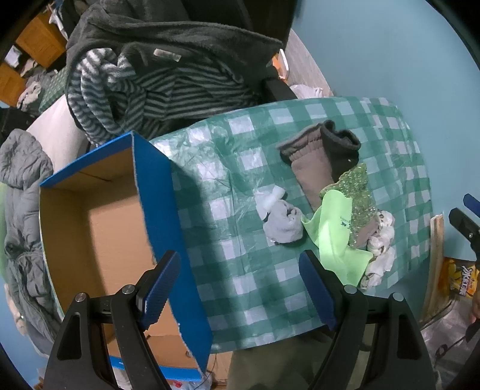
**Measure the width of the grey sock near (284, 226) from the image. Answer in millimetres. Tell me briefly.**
The grey sock near (284, 226) is approximately 50 mm in width.

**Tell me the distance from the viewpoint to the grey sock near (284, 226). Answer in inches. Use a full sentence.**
Seen from the camera, the grey sock near (284, 226) lies at a depth of 8.4 in.

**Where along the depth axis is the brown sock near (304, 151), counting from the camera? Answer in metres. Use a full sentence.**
The distance between the lens and the brown sock near (304, 151) is 0.224 m.

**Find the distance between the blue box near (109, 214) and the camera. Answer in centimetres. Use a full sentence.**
From where the picture was taken, the blue box near (109, 214) is about 27.0 cm away.

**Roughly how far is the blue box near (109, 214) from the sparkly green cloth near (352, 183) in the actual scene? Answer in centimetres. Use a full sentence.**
Measured in 3D, the distance from the blue box near (109, 214) to the sparkly green cloth near (352, 183) is 38.9 cm.

